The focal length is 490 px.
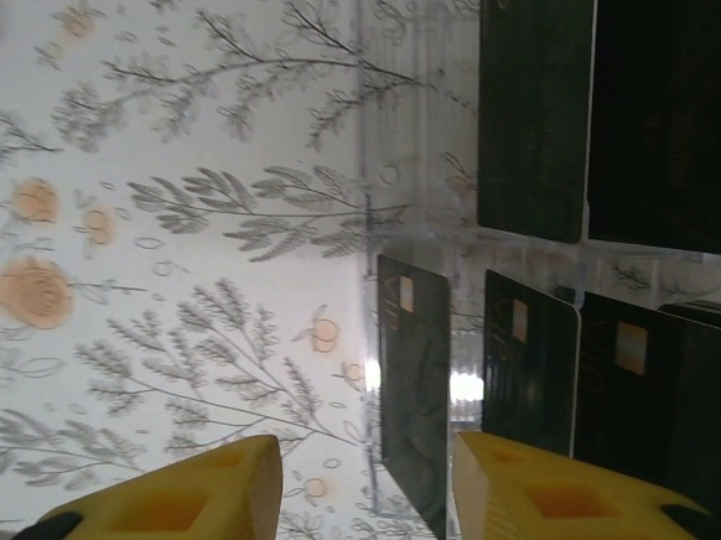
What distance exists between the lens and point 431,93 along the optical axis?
17.0cm

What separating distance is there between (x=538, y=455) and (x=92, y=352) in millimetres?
186

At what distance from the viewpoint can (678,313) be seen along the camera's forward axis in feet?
0.334

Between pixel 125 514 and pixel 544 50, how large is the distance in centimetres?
12.1

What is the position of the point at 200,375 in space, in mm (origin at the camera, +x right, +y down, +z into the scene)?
(-66, 43, 197)

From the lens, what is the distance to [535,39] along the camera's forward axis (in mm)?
114

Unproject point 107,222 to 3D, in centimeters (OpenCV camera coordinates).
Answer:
(-10.0, -1.9, 18.9)

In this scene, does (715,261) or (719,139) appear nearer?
(719,139)

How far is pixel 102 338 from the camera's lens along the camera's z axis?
7.81 inches

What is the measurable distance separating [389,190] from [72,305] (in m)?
0.137

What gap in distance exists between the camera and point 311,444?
19.9 centimetres

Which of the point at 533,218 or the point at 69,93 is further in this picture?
the point at 69,93

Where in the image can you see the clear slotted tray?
(395, 222)

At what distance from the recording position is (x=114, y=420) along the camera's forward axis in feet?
0.672

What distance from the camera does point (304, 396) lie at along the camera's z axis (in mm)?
195

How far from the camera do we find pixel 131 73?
17.8 cm

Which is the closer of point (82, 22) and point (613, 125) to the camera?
point (613, 125)

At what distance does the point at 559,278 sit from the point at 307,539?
0.497 feet
